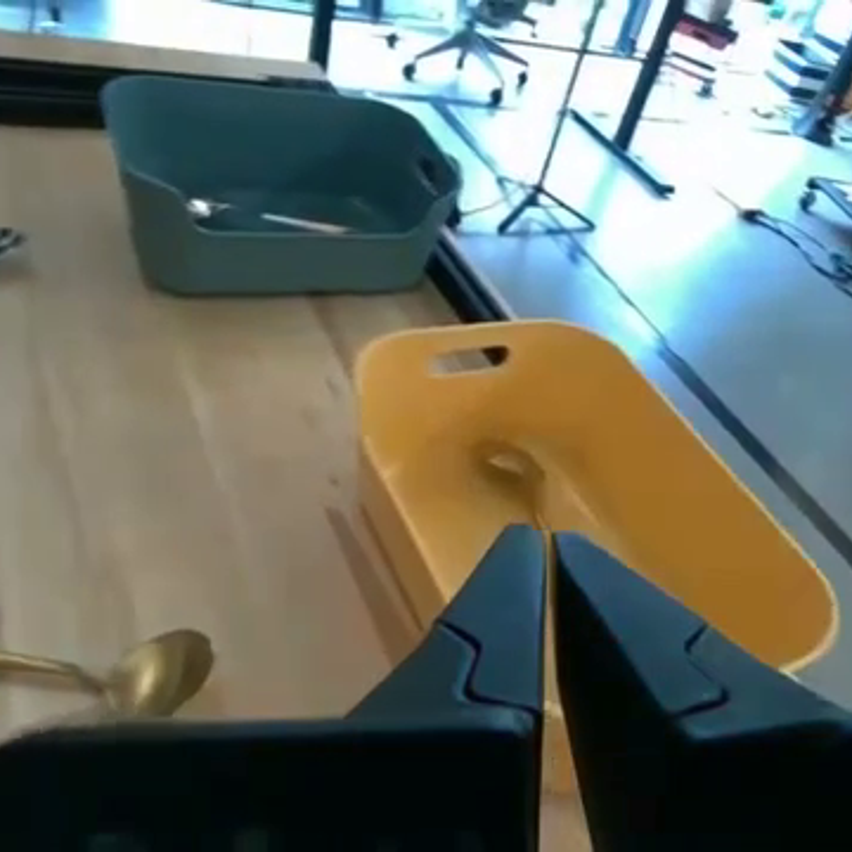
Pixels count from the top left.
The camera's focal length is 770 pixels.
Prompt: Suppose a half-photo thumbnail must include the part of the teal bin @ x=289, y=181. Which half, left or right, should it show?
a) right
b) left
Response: b) left

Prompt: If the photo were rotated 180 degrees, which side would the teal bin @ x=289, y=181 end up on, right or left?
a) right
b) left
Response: a) right

